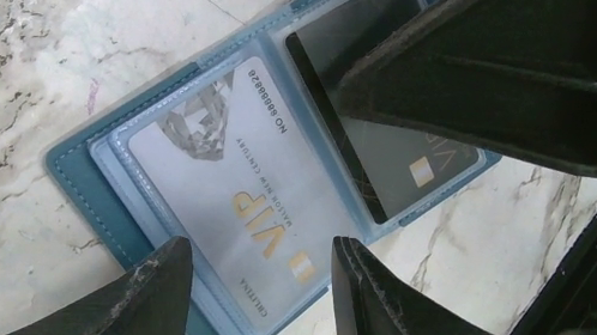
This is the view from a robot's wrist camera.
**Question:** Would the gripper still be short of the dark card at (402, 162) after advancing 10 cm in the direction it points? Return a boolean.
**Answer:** false

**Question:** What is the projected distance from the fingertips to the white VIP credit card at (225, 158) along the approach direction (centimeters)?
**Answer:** 4.1

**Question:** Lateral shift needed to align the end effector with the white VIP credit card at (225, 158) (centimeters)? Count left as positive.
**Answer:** 1.4

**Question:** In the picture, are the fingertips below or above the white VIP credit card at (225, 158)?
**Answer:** below

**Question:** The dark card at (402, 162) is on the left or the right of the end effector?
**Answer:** right

